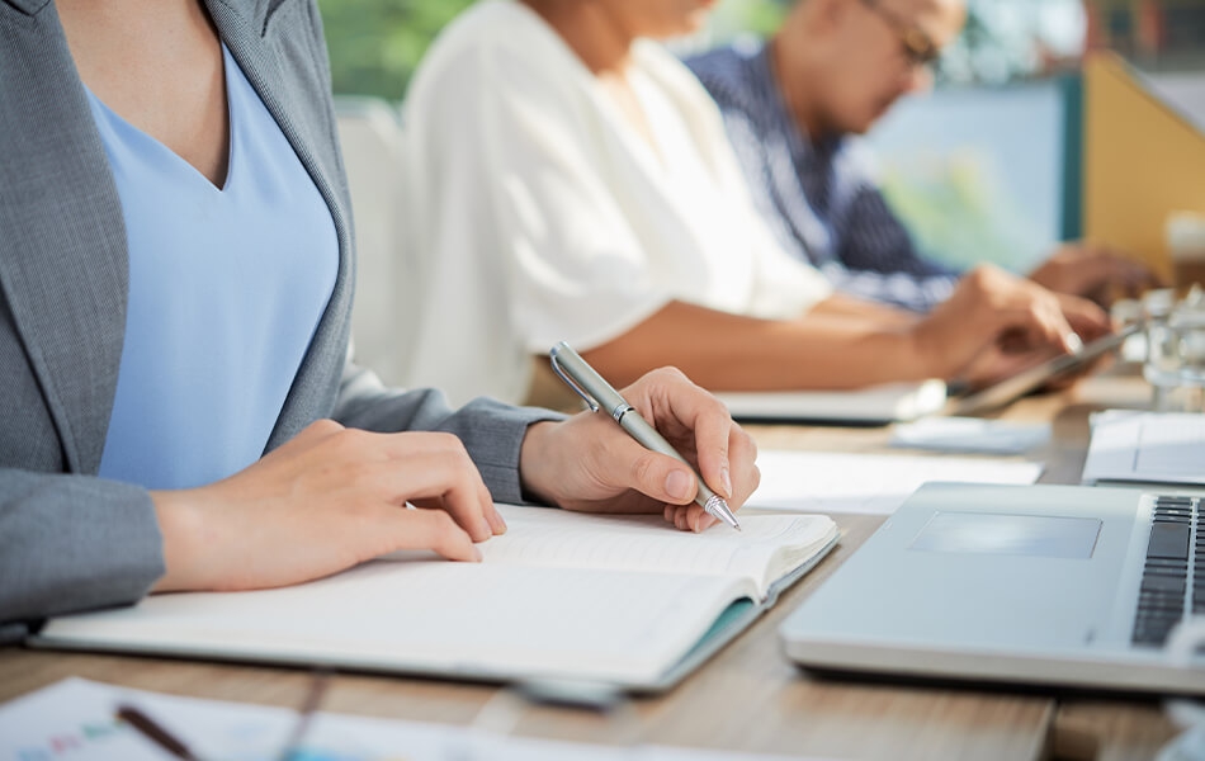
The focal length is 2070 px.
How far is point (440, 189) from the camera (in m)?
1.730
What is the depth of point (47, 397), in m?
1.002
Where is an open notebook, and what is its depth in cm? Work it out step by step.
Position in the image: (494, 606)
Endpoints: (37, 644), (836, 537)
Size in the image = sqrt((836 - 37)^2 + (644 - 537)^2) = 806 px
True size ≈ 36.2 cm
Distance from the camera = focal length * true size / size in the image = 2070 * 36.2 / 806 = 93.0 cm
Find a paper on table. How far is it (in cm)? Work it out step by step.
Position in the image: (868, 478)
Endpoints: (759, 486), (1040, 468)
Size in the image = sqrt((1040 - 759)^2 + (486 - 468)^2) = 282 px
True size ≈ 17.4 cm
Distance from the camera = focal length * true size / size in the image = 2070 * 17.4 / 282 = 127.7 cm
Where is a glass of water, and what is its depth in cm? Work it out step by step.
Position in the image: (1161, 349)
Endpoints: (1158, 291), (1165, 411)
Size in the image = sqrt((1165 - 1158)^2 + (411 - 291)^2) = 120 px
True size ≈ 9.2 cm
Distance from the camera = focal length * true size / size in the image = 2070 * 9.2 / 120 = 158.7 cm
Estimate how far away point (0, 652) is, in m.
0.924
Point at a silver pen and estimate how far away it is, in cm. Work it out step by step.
Position in the image: (629, 420)
Endpoints: (553, 349), (738, 524)
Size in the image = sqrt((738 - 553)^2 + (524 - 349)^2) = 255 px
True size ≈ 13.6 cm
Distance from the camera = focal length * true size / size in the image = 2070 * 13.6 / 255 = 110.4 cm
